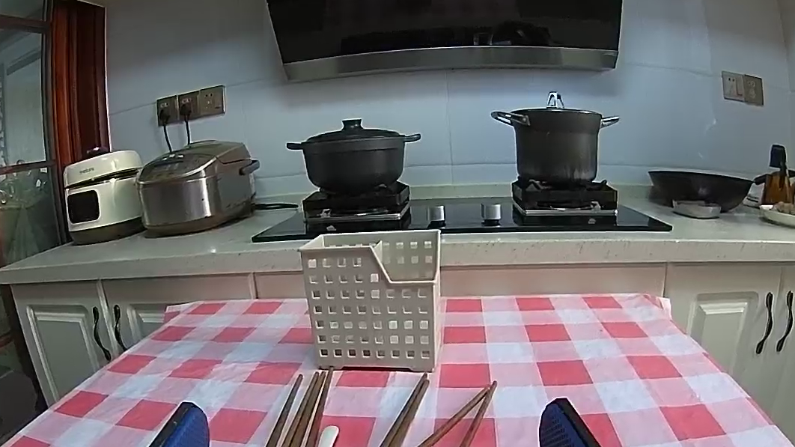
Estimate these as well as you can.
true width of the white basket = 146 millimetres
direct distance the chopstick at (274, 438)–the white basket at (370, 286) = 189 millimetres
